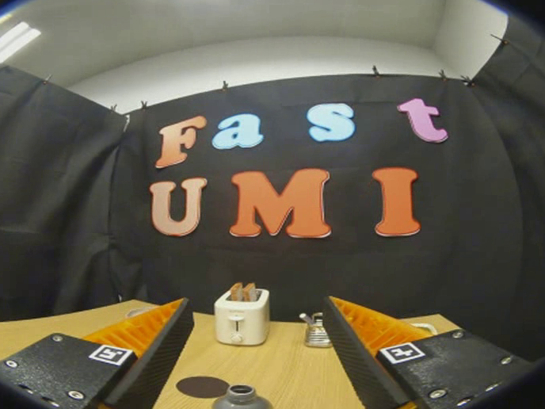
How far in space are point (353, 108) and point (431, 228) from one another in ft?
2.03

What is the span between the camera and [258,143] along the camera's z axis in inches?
40.72

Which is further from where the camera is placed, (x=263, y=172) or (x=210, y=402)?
(x=263, y=172)

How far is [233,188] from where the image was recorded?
1026 mm

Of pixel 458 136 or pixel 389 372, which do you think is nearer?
pixel 389 372

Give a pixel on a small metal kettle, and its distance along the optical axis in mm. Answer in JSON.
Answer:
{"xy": [316, 331], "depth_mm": 598}

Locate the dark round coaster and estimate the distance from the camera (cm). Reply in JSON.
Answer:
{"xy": [202, 387], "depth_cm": 39.3}

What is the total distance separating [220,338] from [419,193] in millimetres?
874

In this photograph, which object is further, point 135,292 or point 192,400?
point 135,292

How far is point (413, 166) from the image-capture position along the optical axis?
881 millimetres

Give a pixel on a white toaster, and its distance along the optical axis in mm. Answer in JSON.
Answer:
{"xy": [242, 316], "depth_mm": 623}

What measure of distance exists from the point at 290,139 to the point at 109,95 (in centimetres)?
170.2

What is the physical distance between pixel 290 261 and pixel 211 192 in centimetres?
45.3

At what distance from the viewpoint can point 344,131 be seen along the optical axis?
3.156ft

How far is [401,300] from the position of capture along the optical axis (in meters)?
0.81

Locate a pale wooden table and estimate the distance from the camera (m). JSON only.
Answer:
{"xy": [291, 384], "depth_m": 0.424}

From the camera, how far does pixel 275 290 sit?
913 millimetres

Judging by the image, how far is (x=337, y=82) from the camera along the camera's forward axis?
1.01m

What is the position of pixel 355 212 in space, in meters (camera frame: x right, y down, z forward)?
(0.297, 0.029, 0.898)

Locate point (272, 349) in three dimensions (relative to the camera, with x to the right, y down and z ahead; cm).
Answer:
(0.9, 46.2, 62.1)

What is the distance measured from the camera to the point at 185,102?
3.879ft
